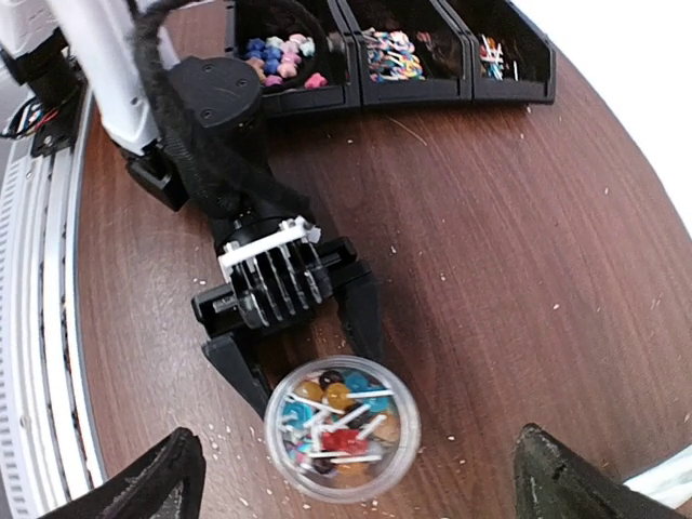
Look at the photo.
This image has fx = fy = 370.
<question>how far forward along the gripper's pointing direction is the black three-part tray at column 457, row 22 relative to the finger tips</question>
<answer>341 millimeters.</answer>
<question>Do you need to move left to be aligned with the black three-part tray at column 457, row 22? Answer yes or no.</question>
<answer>No.</answer>
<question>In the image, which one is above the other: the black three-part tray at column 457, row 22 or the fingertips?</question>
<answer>The black three-part tray at column 457, row 22.</answer>
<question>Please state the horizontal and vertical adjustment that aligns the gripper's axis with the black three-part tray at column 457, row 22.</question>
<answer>112 millimeters to the right, 188 millimeters up.</answer>
